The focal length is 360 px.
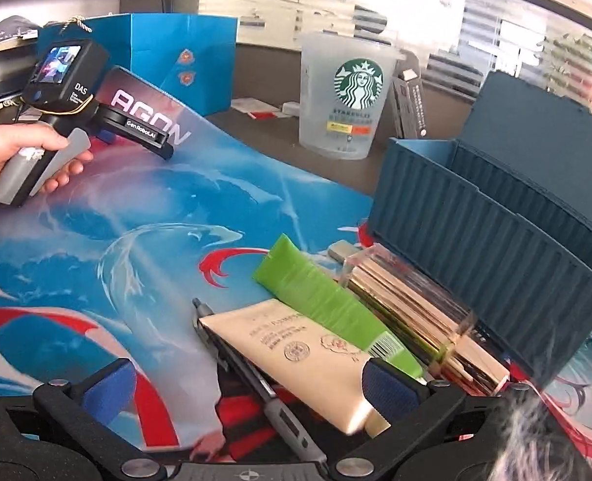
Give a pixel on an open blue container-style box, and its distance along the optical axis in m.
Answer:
[489, 239], 0.239 m

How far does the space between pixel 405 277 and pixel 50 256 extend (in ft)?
0.878

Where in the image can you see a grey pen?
[260, 390]

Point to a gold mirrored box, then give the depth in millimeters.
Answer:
(421, 312), 209 millimeters

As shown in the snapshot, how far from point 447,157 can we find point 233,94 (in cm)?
61.7

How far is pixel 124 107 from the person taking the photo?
0.457 meters

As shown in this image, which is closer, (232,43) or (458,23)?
(458,23)

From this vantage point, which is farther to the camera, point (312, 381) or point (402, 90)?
point (402, 90)

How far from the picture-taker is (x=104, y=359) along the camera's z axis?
179 millimetres

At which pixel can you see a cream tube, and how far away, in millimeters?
[299,355], 182 millimeters

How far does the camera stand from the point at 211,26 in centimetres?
55.1

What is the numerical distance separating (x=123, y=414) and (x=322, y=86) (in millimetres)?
457

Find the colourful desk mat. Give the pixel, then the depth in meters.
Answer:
(123, 263), 0.252 meters

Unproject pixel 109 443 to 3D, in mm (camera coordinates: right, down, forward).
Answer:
(-35, 39, 55)

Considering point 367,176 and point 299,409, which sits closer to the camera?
point 299,409

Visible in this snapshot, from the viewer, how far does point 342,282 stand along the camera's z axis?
249 mm

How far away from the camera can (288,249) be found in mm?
253

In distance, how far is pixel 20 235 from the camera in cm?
26.0

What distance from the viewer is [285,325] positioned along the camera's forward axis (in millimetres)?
204

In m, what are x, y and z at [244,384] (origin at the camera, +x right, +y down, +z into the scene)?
(-0.027, 0.078, 0.186)

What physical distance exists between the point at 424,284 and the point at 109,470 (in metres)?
0.216

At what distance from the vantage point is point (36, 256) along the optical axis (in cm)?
24.1

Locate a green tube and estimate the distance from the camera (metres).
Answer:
[323,297], 0.227 metres
